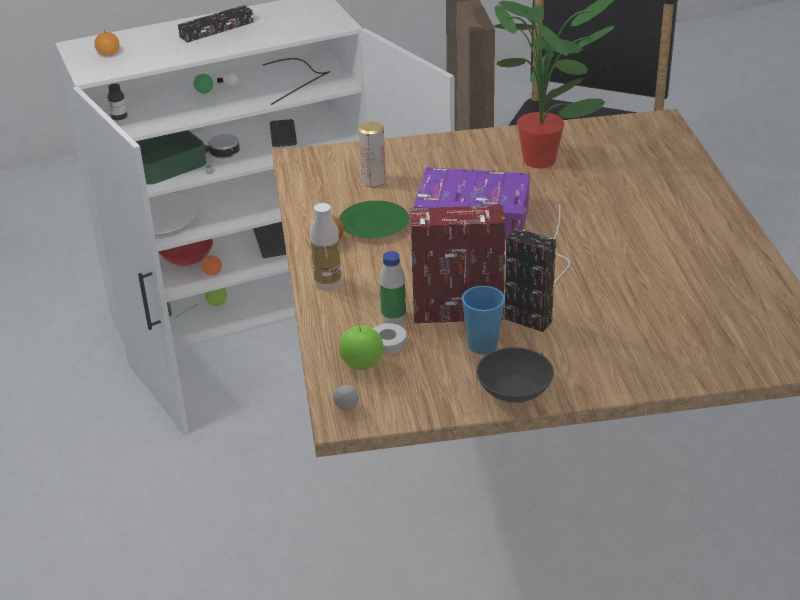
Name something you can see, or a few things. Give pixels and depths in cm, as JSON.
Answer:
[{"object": "bottle", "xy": [325, 249], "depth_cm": 236.8}, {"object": "box", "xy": [454, 258], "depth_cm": 224.8}]

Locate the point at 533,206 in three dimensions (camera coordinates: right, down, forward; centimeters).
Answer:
(27.6, -19.3, 264.2)

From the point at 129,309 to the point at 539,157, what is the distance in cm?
129.5

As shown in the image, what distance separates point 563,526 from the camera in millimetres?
3119

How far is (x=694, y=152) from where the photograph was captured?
280.1 centimetres

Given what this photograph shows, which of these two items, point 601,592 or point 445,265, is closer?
point 445,265

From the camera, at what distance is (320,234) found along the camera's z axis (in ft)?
7.718

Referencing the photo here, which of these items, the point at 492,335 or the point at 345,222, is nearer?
the point at 492,335

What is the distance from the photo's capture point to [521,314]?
2302 millimetres

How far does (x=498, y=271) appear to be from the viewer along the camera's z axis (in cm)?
226.6

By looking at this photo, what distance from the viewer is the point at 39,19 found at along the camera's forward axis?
4.387m

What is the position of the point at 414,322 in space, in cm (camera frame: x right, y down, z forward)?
(2.6, 4.1, 232.8)

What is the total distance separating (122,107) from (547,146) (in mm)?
1250

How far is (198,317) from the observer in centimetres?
384.2

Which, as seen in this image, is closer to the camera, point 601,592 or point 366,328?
point 366,328

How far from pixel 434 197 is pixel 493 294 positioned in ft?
1.281

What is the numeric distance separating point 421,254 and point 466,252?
0.079 meters

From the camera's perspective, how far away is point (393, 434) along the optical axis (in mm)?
2090
